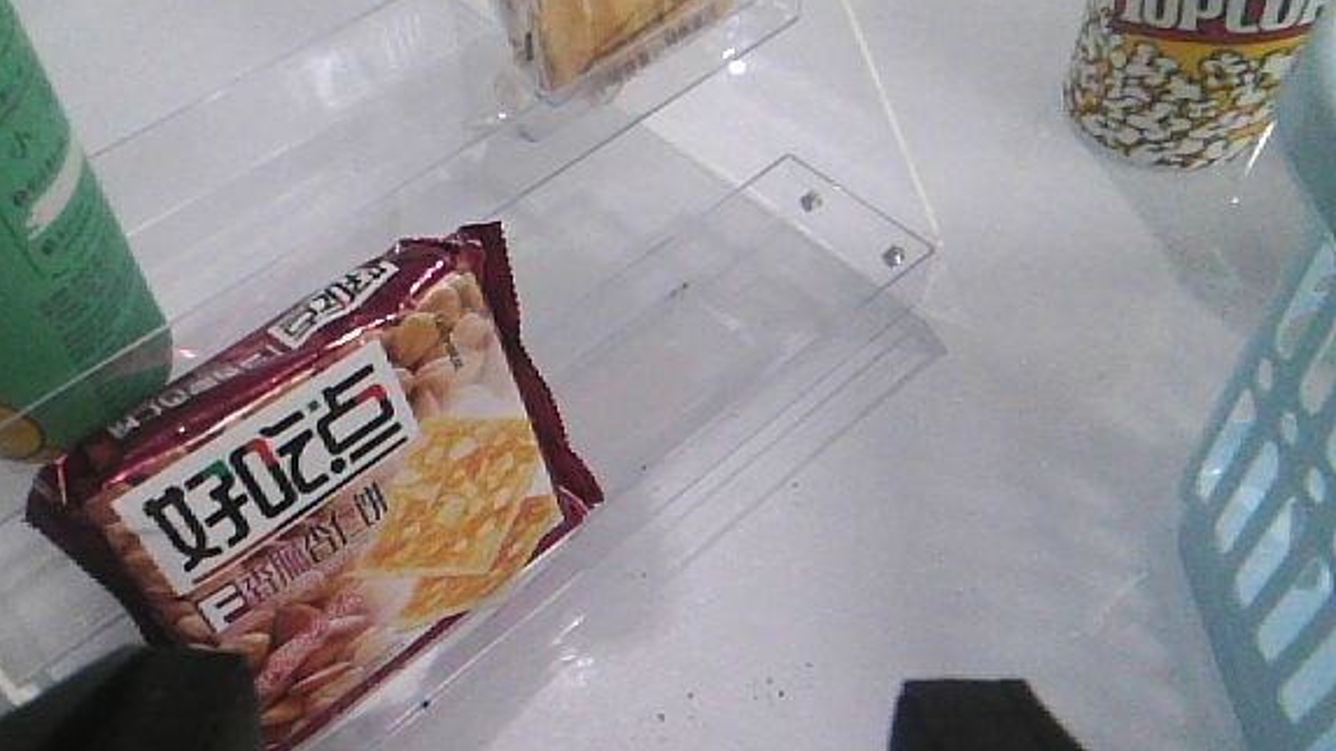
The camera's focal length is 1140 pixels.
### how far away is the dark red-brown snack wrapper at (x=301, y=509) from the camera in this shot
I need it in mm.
Roughly 315 mm.

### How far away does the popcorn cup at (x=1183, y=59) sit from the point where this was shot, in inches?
18.3 in.

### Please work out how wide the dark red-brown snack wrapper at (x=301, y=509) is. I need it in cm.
That'd be about 13.6 cm.

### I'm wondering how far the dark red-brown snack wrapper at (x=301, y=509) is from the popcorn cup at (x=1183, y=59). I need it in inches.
It comes to 15.5 in.

